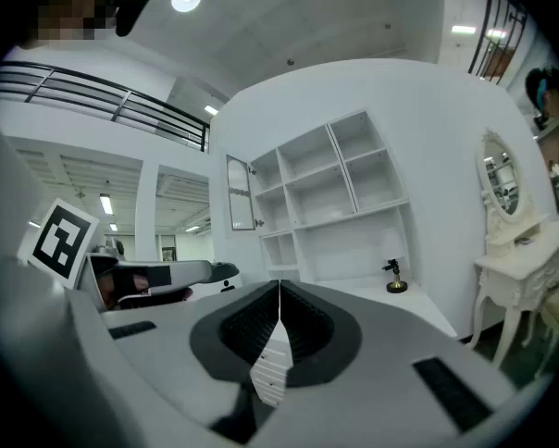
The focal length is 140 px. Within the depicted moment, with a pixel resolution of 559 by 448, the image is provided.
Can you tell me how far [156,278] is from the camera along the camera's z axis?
10.2cm

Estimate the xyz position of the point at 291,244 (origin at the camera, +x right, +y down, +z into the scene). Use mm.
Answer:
(100, 180, 1199)

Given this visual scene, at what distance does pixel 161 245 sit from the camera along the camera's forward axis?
4788mm

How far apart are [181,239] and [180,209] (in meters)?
2.57

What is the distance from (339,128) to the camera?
0.82m

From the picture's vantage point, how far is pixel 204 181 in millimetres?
2171

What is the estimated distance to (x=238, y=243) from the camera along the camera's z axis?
1.62 meters

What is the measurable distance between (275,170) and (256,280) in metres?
1.16

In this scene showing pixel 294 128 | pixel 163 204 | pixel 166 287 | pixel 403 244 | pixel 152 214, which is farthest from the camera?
pixel 163 204

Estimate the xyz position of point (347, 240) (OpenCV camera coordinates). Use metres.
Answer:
(0.500, 0.123, 0.973)

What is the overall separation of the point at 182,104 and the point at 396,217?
4.07 metres

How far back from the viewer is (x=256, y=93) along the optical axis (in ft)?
5.05

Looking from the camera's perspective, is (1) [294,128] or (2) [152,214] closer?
(1) [294,128]

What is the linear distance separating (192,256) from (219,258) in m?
4.49

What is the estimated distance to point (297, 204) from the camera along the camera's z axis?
1.09 metres

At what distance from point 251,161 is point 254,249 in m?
0.89

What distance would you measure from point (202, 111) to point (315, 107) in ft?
9.57

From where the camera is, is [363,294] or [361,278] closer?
[363,294]

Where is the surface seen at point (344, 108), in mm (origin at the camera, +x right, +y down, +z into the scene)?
(569, -993, 929)

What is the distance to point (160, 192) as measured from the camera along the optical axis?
7.792 feet

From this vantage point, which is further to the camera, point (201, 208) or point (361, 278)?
point (201, 208)

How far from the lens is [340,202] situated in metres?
0.99

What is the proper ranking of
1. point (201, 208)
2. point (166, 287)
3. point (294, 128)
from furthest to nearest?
point (201, 208) → point (294, 128) → point (166, 287)
